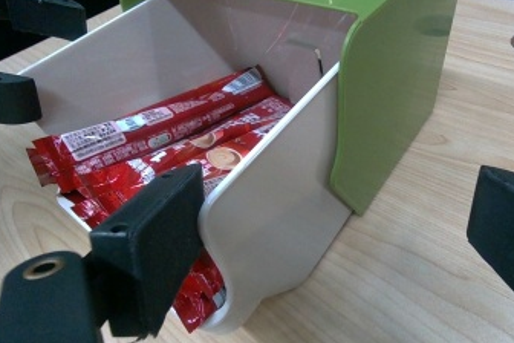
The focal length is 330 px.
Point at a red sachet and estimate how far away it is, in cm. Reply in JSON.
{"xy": [80, 150], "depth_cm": 16.4}
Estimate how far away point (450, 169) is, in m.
0.23
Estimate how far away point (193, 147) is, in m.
0.19
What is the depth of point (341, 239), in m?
0.20
